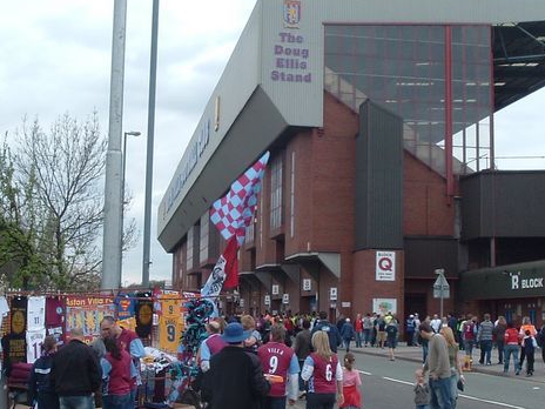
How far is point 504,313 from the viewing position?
46.7 m

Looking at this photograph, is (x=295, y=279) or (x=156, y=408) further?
(x=295, y=279)

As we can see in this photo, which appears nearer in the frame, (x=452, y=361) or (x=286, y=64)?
(x=452, y=361)

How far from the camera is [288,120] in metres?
50.0

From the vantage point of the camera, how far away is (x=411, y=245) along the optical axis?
165 ft

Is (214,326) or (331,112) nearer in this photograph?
(214,326)

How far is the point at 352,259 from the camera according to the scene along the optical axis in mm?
51051

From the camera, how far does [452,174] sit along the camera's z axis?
50.7m

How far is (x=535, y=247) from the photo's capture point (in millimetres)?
50190

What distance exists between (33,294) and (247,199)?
6.23m

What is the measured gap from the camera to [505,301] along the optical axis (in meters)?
46.7

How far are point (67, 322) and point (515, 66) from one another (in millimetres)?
45640

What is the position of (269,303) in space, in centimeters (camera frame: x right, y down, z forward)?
(-21, 727, 6629)

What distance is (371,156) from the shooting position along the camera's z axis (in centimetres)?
4876

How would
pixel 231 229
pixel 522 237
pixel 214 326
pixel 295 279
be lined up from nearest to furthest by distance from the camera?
pixel 214 326 < pixel 231 229 < pixel 522 237 < pixel 295 279

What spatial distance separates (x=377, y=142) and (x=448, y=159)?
473 cm

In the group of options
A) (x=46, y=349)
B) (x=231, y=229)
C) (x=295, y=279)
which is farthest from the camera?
(x=295, y=279)

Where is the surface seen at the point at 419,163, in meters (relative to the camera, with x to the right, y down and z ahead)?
(8.32, -2.28, 50.82)

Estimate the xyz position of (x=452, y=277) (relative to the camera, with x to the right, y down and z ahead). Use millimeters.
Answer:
(10168, 4139, 50719)

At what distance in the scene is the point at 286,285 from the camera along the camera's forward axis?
6080 centimetres

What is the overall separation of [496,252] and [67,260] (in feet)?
97.2

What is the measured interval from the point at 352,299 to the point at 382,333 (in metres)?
5.03

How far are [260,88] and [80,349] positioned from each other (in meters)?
40.4
